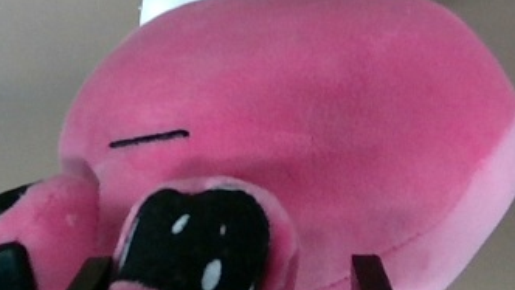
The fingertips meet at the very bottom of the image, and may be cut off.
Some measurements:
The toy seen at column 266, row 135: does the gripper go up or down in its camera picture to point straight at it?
Up.
